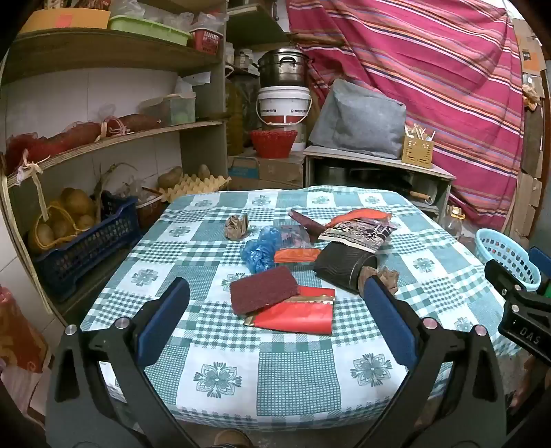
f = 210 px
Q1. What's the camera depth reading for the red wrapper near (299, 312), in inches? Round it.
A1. In this image, the depth of the red wrapper near (299, 312) is roughly 9 inches.

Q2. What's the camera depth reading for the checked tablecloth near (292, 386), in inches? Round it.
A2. In this image, the depth of the checked tablecloth near (292, 386) is roughly 6 inches.

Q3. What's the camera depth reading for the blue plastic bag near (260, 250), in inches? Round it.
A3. In this image, the depth of the blue plastic bag near (260, 250) is roughly 12 inches.

